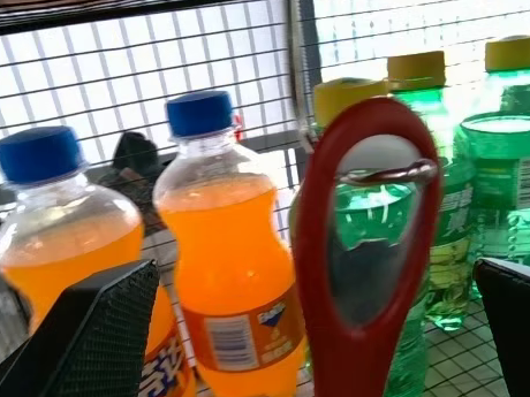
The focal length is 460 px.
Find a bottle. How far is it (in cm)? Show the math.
Location: (266, 334)
Endpoints: (177, 263), (278, 238)
Span in pixels = √((278 − 177)² + (263 − 238)²) = 104 px
Physical span ≈ 5.2 cm
Depth = focal length × physical span ÷ span in pixels = 460 × 5.2 ÷ 104 = 23.0 cm
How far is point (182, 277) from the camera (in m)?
0.23
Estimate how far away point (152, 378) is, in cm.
20.8
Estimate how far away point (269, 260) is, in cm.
22.0
